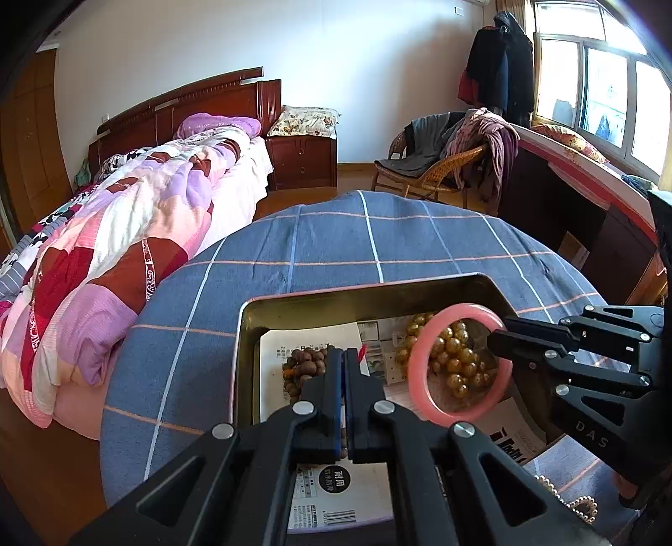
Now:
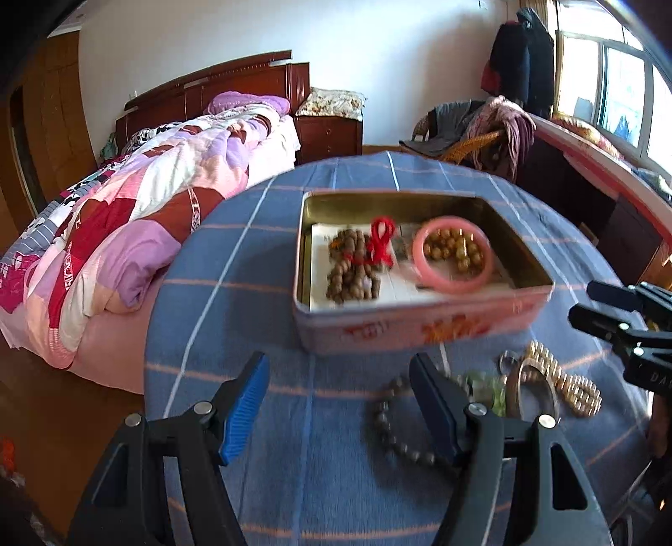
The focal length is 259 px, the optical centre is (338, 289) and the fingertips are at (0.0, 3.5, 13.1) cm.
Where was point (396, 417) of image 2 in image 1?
out of view
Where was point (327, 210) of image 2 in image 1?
[278, 310]
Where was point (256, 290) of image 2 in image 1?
[198, 435]
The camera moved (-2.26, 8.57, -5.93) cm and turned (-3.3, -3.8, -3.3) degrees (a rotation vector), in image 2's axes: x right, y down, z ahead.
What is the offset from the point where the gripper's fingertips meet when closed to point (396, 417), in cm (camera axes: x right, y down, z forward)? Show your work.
Match in image 1: out of view, so can't triangulate
Depth by eye: about 13.8 cm
Right of the camera: about 3.4 cm
Down from the camera: about 7.6 cm
Offset = (right, down, depth) - fingertips = (3.4, 7.6, 13.8) - (0.0, 3.5, 13.1) = (3.4, 4.1, 0.7) cm
Between the fingers? no
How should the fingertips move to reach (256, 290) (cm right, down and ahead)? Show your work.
Match in image 1: (198, 435)
Lens distortion: too large to triangulate
Depth by eye: about 20.6 cm
Right of the camera: about -6.8 cm
Down from the camera: about 0.1 cm
Offset = (right, down, depth) - fingertips = (-6.8, 0.1, 20.6) - (0.0, 3.5, 13.1) = (-6.8, -3.4, 7.5) cm
Between the fingers? no
